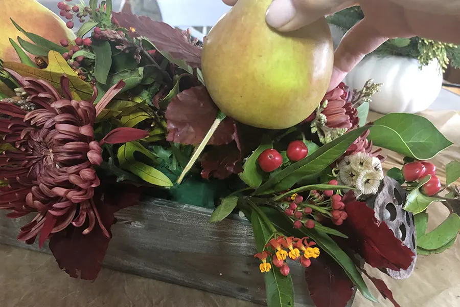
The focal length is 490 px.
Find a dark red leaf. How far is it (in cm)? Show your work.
Pixel: (94, 242)
Edges: (65, 269), (129, 185)
Span in the image = sqrt((129 - 65)**2 + (269 - 185)**2) = 106 px
Real span ~ 7.5 cm
Depth = focal length * real span / span in the image = 490 * 7.5 / 106 = 34.7 cm
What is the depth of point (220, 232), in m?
0.38
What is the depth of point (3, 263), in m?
0.44
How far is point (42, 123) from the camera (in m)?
0.31
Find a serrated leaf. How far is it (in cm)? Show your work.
Pixel: (309, 163)
Edges: (256, 194), (367, 128)
Span in the image = sqrt((367 - 256)**2 + (194 - 128)**2) = 129 px
Real span ~ 8.5 cm
Depth = focal length * real span / span in the image = 490 * 8.5 / 129 = 32.3 cm
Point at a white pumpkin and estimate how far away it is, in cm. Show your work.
Pixel: (398, 83)
Edges: (347, 75), (440, 89)
Span in the image = sqrt((440 - 347)**2 + (89 - 75)**2) = 94 px
Real span ~ 13.8 cm
Depth = focal length * real span / span in the image = 490 * 13.8 / 94 = 71.9 cm
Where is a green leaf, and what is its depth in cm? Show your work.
Pixel: (324, 246)
Edges: (264, 206), (377, 301)
Span in the image = sqrt((377 - 264)**2 + (301 - 206)**2) = 148 px
Real span ~ 10.0 cm
Depth = focal length * real span / span in the image = 490 * 10.0 / 148 = 33.1 cm
